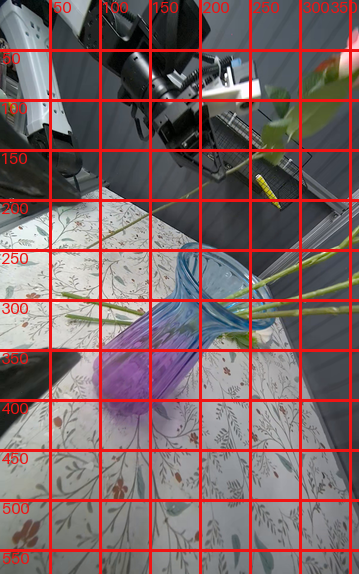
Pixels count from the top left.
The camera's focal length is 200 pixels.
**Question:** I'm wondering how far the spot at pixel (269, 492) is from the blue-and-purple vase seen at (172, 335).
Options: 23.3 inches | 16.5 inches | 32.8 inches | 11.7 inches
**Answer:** 11.7 inches

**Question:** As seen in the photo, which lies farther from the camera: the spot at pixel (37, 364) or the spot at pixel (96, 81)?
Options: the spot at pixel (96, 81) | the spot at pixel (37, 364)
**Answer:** the spot at pixel (96, 81)

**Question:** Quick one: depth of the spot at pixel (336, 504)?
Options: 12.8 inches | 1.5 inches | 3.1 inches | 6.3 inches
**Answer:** 12.8 inches

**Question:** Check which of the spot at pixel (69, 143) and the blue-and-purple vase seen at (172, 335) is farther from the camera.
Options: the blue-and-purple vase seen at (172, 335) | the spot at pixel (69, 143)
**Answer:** the spot at pixel (69, 143)

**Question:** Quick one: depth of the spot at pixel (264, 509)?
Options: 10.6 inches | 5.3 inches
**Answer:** 10.6 inches

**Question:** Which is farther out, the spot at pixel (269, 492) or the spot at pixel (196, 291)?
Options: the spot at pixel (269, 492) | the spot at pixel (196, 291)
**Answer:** the spot at pixel (269, 492)

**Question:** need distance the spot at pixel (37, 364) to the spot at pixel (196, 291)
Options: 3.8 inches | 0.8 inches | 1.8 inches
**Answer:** 3.8 inches

